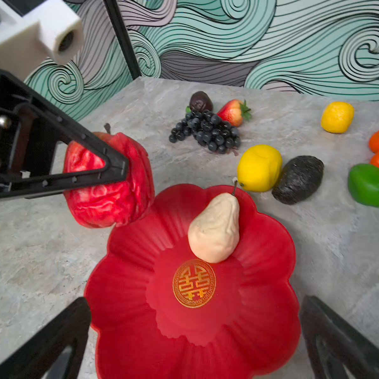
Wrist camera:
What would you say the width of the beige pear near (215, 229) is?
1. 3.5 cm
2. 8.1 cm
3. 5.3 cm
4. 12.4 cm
2.
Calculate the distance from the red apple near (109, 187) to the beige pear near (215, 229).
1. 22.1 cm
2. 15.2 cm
2.
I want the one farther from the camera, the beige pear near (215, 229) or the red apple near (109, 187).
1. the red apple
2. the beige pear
2.
